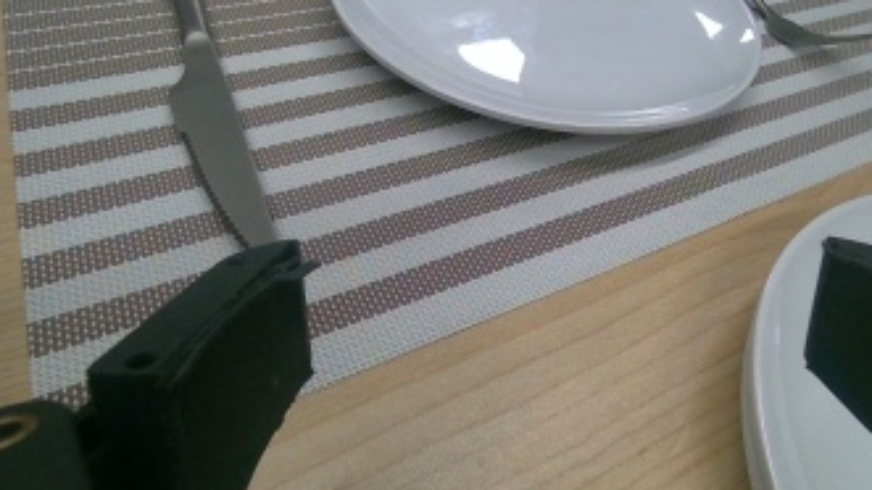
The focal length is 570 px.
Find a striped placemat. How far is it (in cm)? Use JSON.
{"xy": [459, 212], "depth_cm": 19.5}
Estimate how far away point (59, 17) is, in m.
0.229
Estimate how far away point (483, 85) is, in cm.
22.5
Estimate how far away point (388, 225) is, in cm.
18.7
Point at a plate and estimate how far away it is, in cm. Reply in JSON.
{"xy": [546, 17], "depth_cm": 27.6}
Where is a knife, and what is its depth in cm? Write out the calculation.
Pixel: (201, 106)
Opposite edges: (173, 90), (223, 74)
Size in pixels = √((223 - 173)² + (90 - 74)²) = 52 px
Physical size ≈ 1.8 cm
Depth = focal length · physical size / size in pixels = 570 · 1.8 / 52 = 19.7 cm
